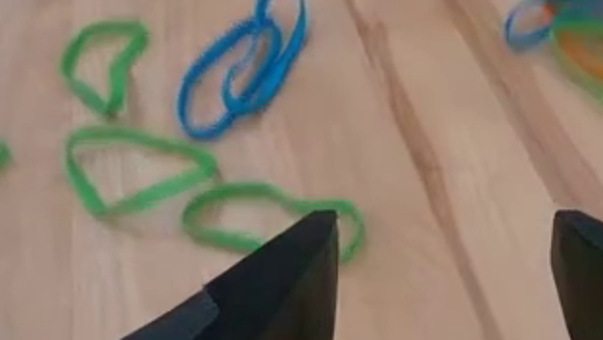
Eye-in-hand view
farther object (point column 292, row 291 | point column 402, row 104): point column 402, row 104
distance camera to point column 273, row 283: 3.1 inches
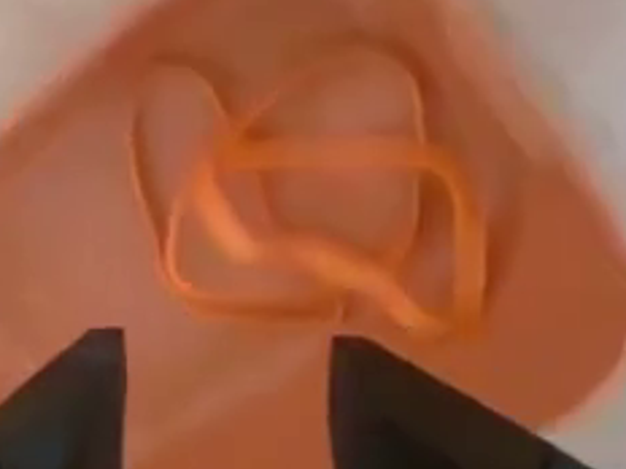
distance camera to point column 195, row 413: 8.7 inches
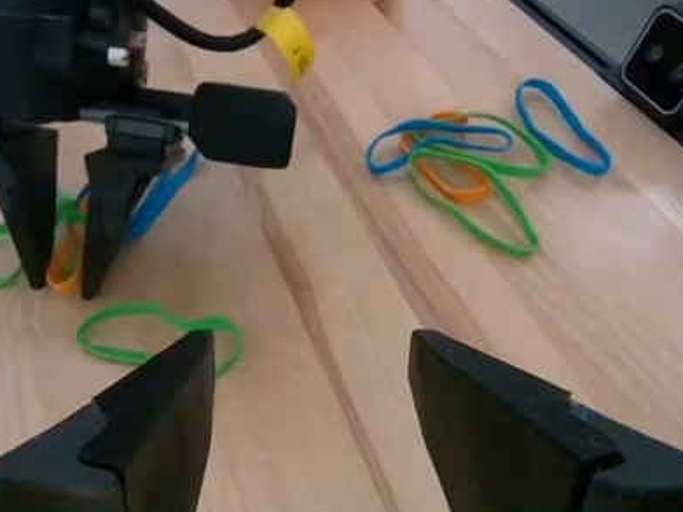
distance camera to point column 227, row 394: 8.8 inches
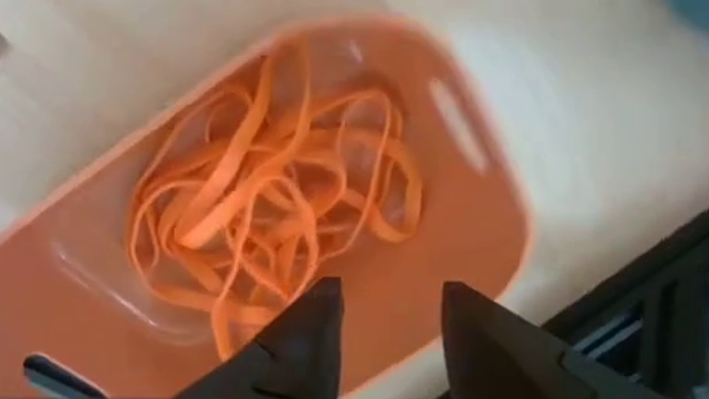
distance camera to point column 646, row 245: 9.8 inches
